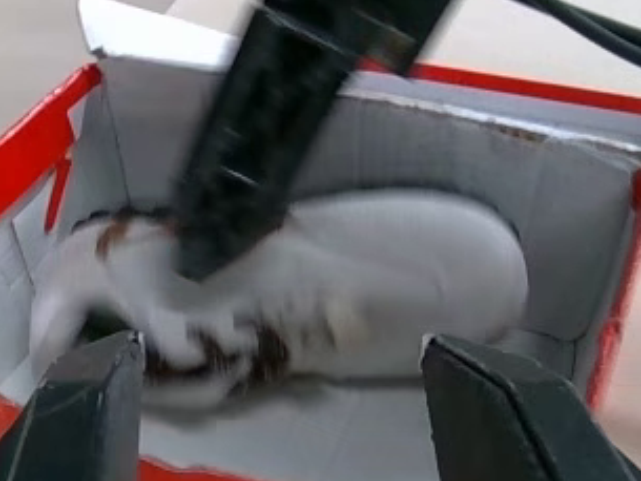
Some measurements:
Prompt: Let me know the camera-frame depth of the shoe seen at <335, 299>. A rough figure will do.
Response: 25 cm

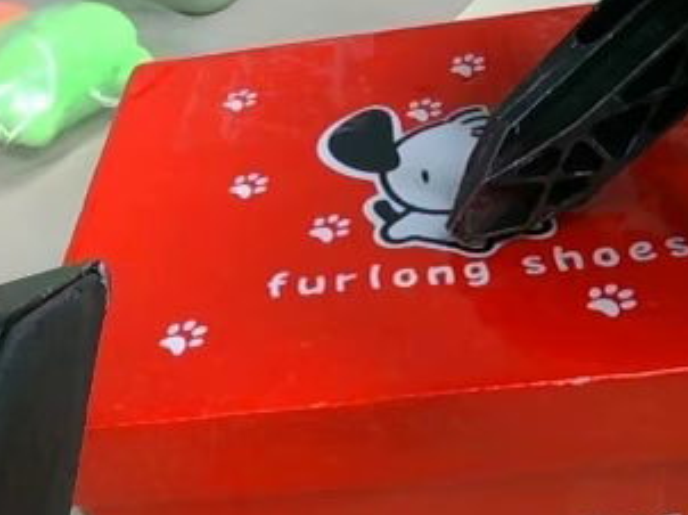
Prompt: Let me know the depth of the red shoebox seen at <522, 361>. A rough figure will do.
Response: 18 cm

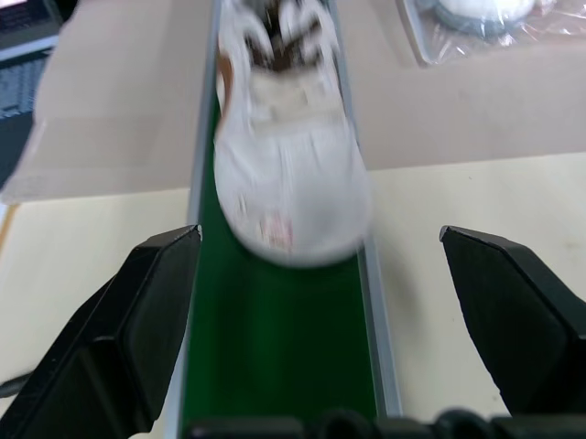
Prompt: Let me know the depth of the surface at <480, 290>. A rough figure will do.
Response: 9 cm

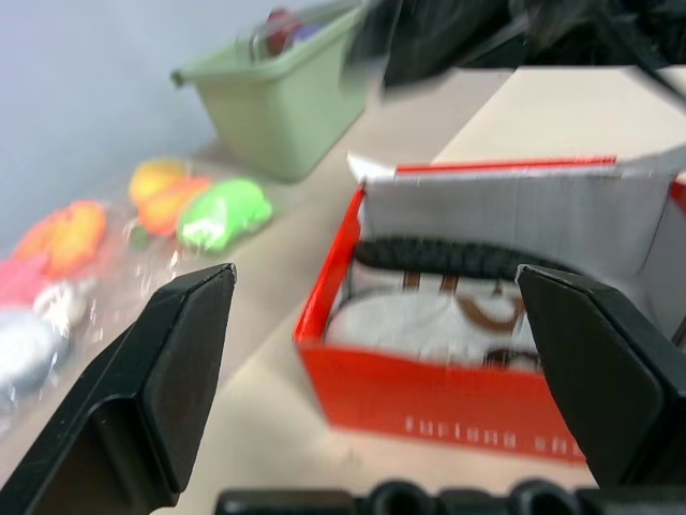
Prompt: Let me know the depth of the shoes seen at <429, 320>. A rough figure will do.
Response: 23 cm

